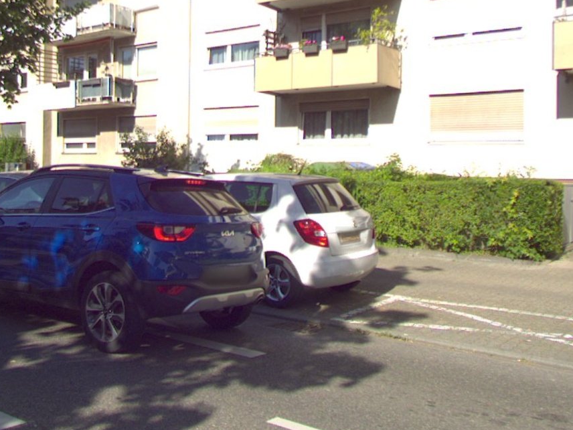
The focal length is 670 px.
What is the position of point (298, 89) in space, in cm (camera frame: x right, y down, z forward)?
(33, -380, 2085)

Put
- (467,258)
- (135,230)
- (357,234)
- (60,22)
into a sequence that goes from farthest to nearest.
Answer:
1. (60,22)
2. (467,258)
3. (357,234)
4. (135,230)

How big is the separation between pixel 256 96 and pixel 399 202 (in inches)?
450

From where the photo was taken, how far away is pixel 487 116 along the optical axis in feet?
61.7

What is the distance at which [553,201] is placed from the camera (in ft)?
36.1

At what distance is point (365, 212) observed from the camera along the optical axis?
27.2 ft

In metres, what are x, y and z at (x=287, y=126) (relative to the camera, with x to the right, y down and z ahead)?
(-0.01, -2.79, 21.94)

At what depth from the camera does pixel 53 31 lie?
16.4 m

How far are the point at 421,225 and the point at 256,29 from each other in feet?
41.9

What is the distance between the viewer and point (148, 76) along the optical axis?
25211 millimetres

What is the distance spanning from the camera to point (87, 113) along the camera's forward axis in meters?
27.1

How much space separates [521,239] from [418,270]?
1.79 metres

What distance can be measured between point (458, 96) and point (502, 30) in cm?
200

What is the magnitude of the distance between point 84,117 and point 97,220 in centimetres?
2319

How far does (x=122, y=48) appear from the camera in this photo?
25991mm

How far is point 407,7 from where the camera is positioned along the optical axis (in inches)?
772

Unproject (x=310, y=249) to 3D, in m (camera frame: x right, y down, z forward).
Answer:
(0.24, 0.35, 7.46)

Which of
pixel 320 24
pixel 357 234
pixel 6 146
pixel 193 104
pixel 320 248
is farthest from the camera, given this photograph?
pixel 6 146

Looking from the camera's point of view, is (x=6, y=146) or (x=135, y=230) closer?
(x=135, y=230)

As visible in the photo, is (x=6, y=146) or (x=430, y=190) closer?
(x=430, y=190)

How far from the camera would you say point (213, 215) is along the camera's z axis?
17.6 ft

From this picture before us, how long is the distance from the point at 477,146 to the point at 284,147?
6.06 meters

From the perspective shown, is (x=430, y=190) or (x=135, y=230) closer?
(x=135, y=230)
